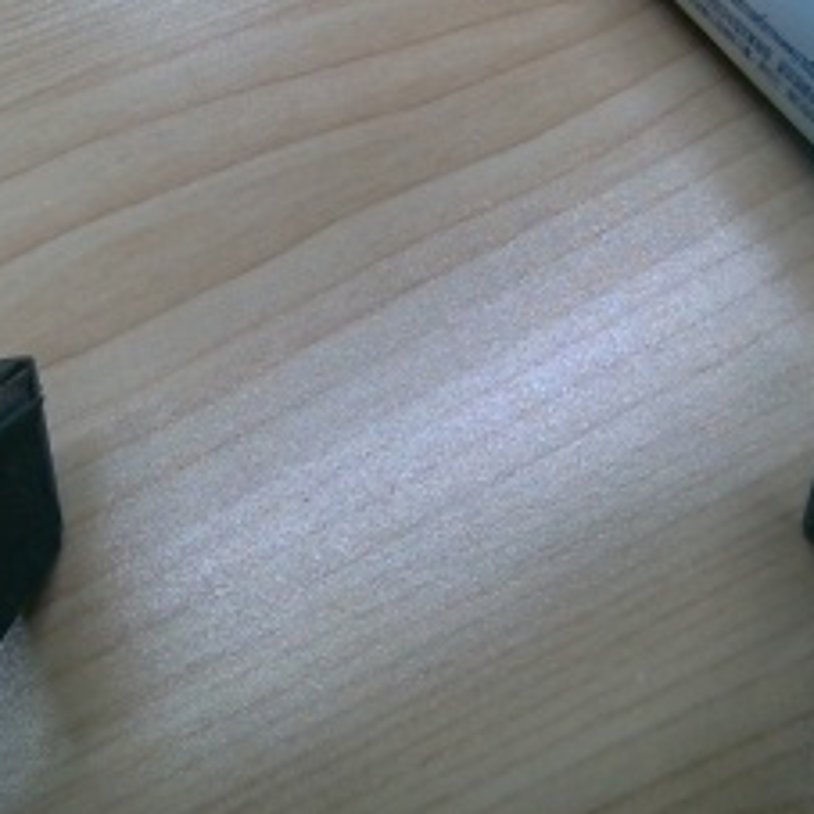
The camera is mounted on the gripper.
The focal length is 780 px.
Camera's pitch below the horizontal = 68 degrees
